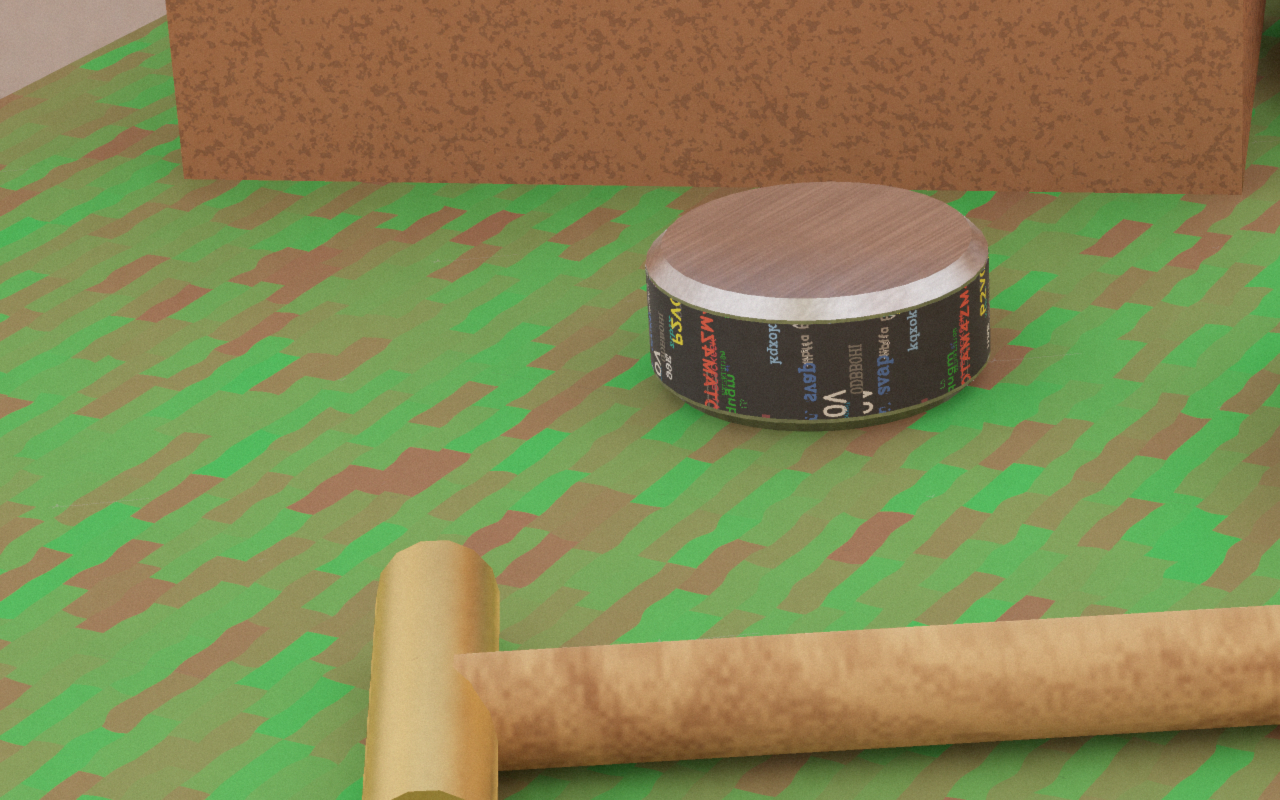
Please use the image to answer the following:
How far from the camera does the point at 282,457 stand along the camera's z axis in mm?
1005

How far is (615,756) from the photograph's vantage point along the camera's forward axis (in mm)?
846

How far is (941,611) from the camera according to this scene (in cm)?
91.2

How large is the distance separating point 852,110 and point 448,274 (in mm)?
123

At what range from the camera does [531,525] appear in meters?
0.963

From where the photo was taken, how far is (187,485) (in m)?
0.993

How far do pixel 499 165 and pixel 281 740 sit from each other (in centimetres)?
32.3

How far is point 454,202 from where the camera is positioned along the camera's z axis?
115.5 centimetres

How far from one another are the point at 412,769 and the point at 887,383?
23.0 cm

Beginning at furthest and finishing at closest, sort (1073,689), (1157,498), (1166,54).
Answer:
(1166,54) > (1157,498) > (1073,689)

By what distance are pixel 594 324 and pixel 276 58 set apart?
15.0 centimetres

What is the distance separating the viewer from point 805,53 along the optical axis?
1.134 m

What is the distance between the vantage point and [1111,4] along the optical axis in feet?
3.651

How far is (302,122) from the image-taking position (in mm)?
1169

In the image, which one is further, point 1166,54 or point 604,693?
point 1166,54

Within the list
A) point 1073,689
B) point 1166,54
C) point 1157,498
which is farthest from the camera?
point 1166,54

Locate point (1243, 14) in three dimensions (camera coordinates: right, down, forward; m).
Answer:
(0.162, -0.104, 1.111)

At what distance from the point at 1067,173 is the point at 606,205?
12.8 centimetres

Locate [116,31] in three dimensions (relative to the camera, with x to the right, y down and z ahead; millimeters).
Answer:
(-215, -151, 1696)

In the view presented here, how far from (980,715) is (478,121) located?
0.366 meters

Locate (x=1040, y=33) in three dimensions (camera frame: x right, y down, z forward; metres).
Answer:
(0.108, -0.099, 1.120)

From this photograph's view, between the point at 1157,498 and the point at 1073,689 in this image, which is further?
the point at 1157,498
